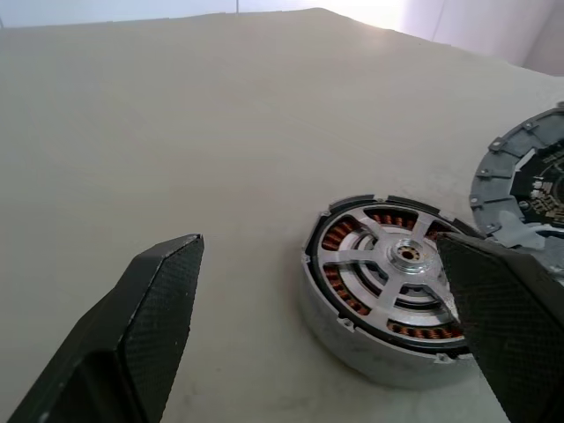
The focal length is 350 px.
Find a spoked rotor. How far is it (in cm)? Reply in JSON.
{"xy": [397, 265], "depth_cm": 15.8}
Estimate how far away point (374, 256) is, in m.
0.163
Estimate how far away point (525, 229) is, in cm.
15.6
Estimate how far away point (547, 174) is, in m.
0.151
